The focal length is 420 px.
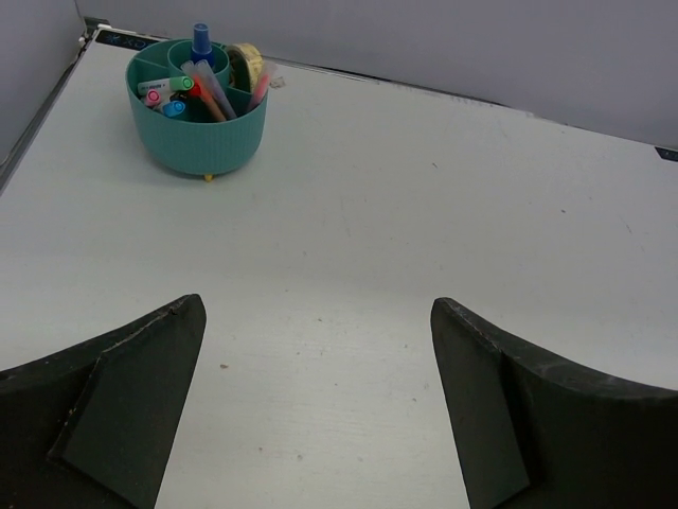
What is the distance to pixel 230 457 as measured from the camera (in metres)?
0.35

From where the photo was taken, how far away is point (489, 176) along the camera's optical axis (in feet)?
2.04

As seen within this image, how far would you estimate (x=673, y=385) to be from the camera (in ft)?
1.60

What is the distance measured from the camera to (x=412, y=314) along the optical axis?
462 millimetres

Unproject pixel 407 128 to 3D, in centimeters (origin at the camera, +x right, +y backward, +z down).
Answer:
(11.7, -63.9, -19.9)

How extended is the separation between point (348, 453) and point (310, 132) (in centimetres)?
41.4

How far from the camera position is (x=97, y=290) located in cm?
39.8

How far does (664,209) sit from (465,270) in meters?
0.43

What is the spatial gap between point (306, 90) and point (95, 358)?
0.61m

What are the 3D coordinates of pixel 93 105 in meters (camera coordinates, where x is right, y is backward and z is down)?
(-0.302, -0.524, -0.195)

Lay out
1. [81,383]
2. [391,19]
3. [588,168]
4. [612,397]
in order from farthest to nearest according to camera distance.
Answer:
[588,168] → [391,19] → [81,383] → [612,397]

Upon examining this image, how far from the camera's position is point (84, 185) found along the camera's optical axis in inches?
18.05

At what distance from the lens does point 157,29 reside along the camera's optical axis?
2.133 ft

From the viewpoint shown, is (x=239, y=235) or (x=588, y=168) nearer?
(x=239, y=235)

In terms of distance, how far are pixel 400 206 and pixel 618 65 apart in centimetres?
49.7

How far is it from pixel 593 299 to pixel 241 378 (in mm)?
453

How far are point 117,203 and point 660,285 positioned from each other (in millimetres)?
714

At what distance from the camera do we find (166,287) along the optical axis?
415mm

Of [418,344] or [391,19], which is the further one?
[391,19]

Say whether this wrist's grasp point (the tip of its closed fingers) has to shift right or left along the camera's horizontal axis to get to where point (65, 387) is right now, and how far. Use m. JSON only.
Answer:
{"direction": "left", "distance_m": 0.043}

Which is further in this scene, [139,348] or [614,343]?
[614,343]

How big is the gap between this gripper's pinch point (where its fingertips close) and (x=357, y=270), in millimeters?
330

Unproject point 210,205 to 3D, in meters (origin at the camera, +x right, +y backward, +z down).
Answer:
(-0.139, -0.480, -0.061)

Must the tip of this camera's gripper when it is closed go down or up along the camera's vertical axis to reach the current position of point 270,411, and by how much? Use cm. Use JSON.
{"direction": "down", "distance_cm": 12.2}

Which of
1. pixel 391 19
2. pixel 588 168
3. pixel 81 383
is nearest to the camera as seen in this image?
pixel 81 383

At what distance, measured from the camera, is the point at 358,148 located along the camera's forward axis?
58.9 cm

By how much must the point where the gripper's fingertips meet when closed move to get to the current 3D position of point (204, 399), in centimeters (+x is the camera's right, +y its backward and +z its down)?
(-10.6, -21.8, 10.8)
